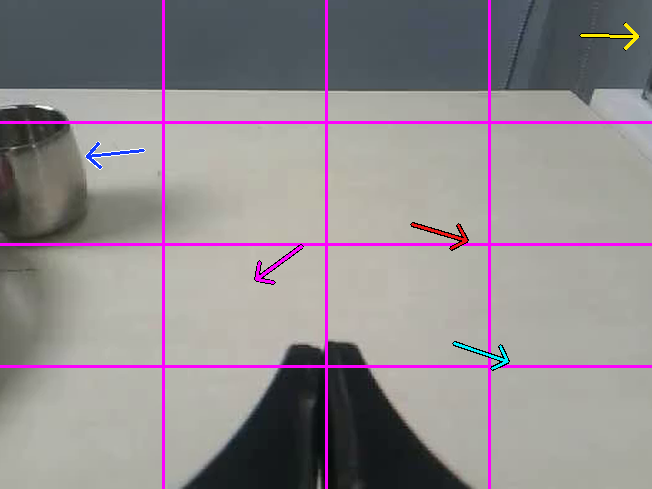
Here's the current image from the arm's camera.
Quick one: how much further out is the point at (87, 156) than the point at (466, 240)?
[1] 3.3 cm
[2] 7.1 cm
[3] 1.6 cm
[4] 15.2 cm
2
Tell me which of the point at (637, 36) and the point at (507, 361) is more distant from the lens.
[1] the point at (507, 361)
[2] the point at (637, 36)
2
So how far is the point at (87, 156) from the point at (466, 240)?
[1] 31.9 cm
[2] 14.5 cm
1
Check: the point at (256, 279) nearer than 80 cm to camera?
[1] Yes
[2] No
1
